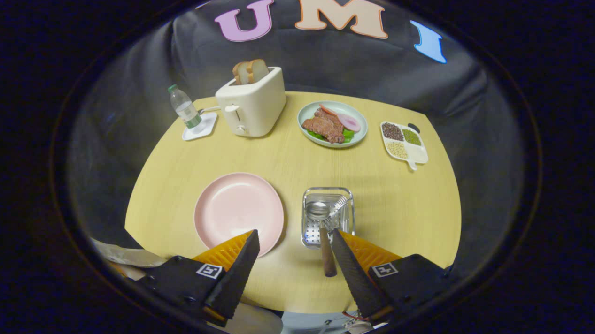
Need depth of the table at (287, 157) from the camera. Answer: I'd say 38.4 centimeters.
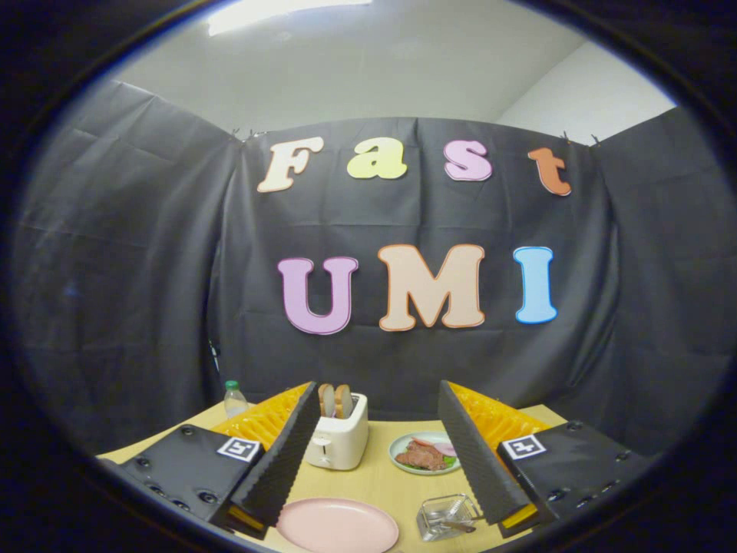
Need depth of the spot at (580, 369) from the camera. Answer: I'd say 60.6 centimeters.
